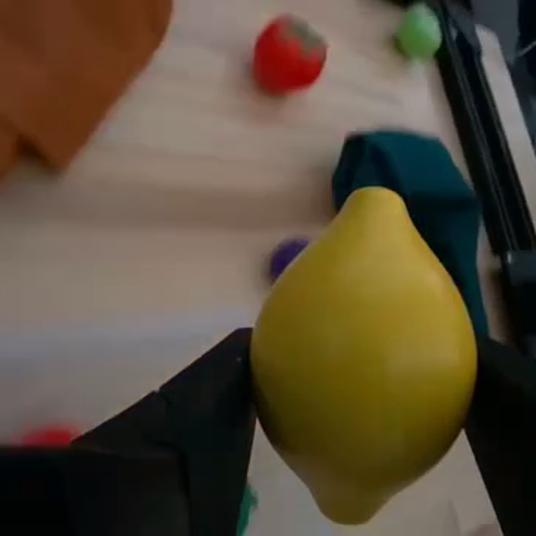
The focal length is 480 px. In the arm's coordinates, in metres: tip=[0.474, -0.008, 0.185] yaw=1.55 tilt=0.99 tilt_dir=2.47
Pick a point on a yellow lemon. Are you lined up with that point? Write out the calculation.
Yellow lemon: pixel (364, 350)
Going straight down, the gripper lands at: (355, 357)
Offset right in the image ≈ -0.022 m
Offset up in the image ≈ -0.005 m
Image right, in the arm's axes = (cos(yaw), sin(yaw)) = (cos(1.55), sin(1.55)) = (0.021, 1.000)
Image up, in the arm's axes = (-sin(yaw), cos(yaw)) = (-1.000, 0.021)
Move = offset right * image right + offset up * image up = -0.022 * (0.021, 1.000) + (-0.005) * (-1.000, 0.021) = (0.005, -0.022) m
Target = tip + move = (0.474, -0.008) + (0.005, -0.022) = (0.479, -0.030) m
Length of the move = sqrt(0.005^2 + (-0.022)^2) = 0.023 m
Lined up (within 0.02 m)? 0.023 >= 0.02, so no
